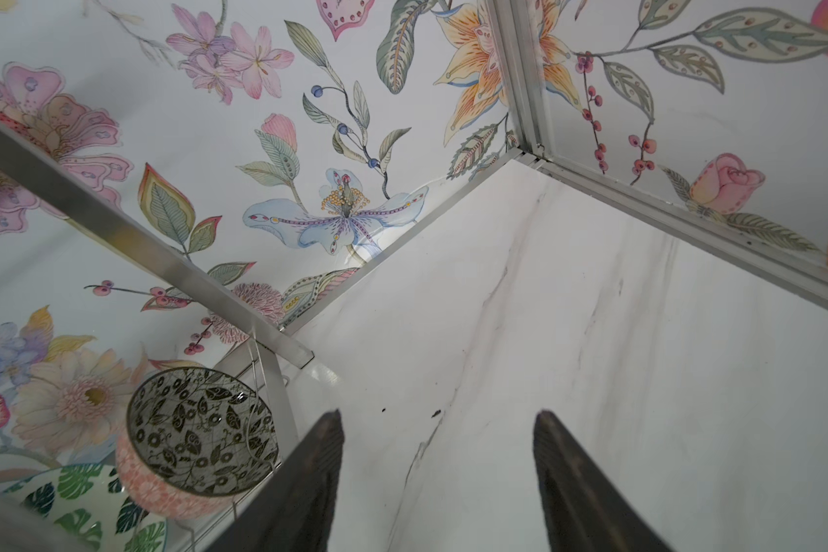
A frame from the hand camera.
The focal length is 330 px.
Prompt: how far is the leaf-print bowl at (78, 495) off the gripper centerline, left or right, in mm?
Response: left: 300

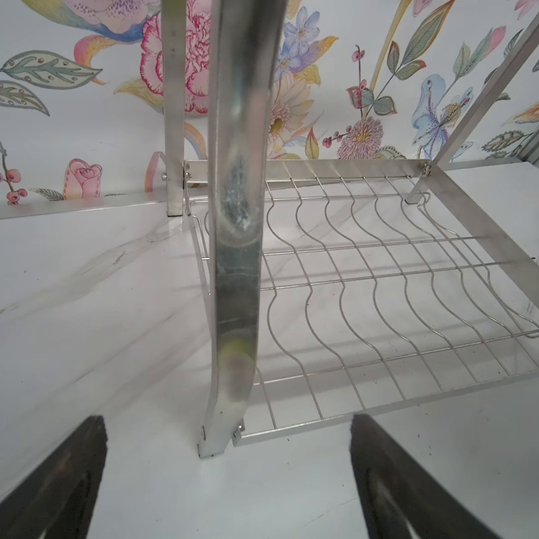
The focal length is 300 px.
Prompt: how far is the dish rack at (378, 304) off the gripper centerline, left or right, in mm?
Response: right: 177

